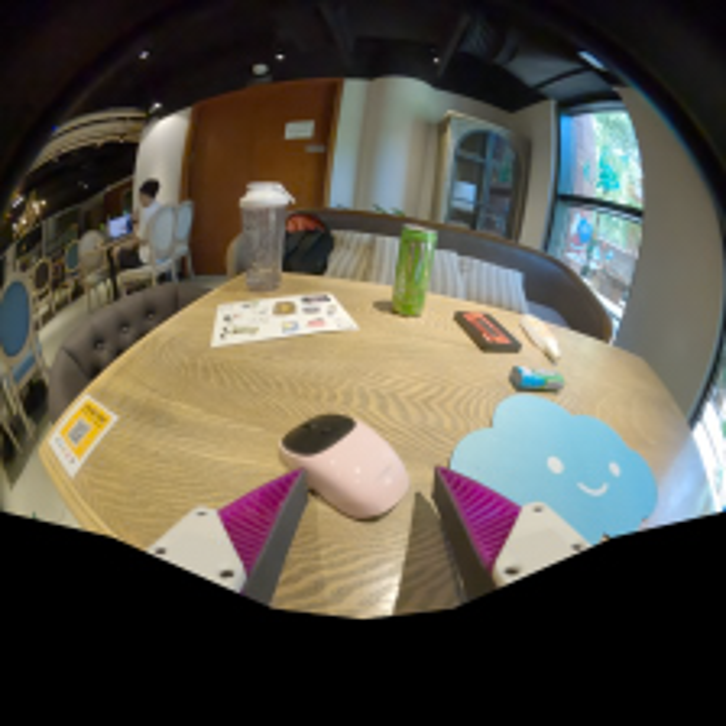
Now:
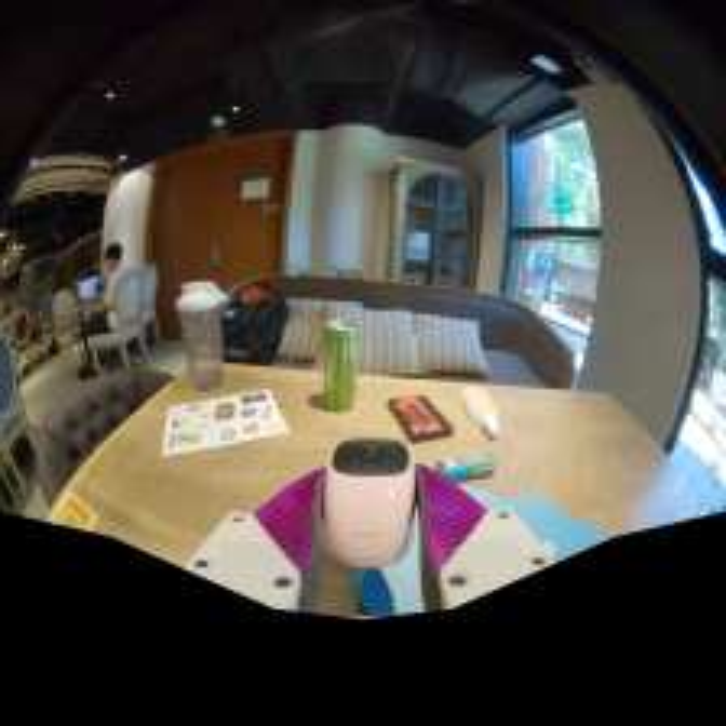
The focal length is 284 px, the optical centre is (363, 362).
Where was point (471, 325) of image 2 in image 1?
[516, 275]
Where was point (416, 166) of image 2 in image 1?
[465, 121]
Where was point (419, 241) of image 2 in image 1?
[465, 192]
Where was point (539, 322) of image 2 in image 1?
[580, 283]
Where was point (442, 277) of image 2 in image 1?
[485, 229]
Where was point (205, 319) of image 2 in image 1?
[270, 217]
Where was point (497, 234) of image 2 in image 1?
[542, 197]
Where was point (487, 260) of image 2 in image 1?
[531, 220]
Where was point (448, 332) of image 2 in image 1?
[494, 277]
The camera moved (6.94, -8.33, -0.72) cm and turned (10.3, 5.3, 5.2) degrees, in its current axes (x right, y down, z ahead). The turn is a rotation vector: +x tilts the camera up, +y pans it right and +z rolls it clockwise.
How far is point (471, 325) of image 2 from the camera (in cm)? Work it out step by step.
Same point in image 1: (516, 275)
Lens distortion: too large to triangulate
Estimated depth ≈ 141.4 cm
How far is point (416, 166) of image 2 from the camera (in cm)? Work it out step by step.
Same point in image 1: (465, 121)
Lens distortion: too large to triangulate
Estimated depth ≈ 213.0 cm
